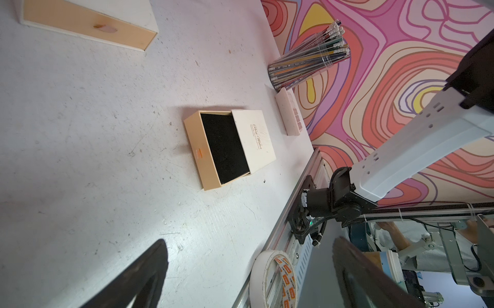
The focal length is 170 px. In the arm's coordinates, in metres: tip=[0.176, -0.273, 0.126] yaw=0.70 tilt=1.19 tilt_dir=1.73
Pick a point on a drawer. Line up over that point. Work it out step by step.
Drawer: pixel (60, 14)
Where the gripper would land: (150, 245)
Offset right in the picture ≈ -0.112 m
Offset up in the picture ≈ 0.151 m
Picture right, in the arm's axes = (cos(yaw), sin(yaw)) = (cos(0.70), sin(0.70)) = (0.765, 0.644)
Picture up, in the arm's axes = (-sin(yaw), cos(yaw)) = (-0.644, 0.765)
Move = offset right * picture right + offset up * picture up = -0.112 * (0.765, 0.644) + 0.151 * (-0.644, 0.765) = (-0.183, 0.043) m
New position = tip + move = (0.176, -0.273) + (-0.183, 0.043) = (-0.007, -0.230) m
Distance to move = sqrt((-0.183)^2 + 0.043^2) = 0.188 m
Lined up before the move (within 0.02 m)? 0.188 >= 0.02, so no
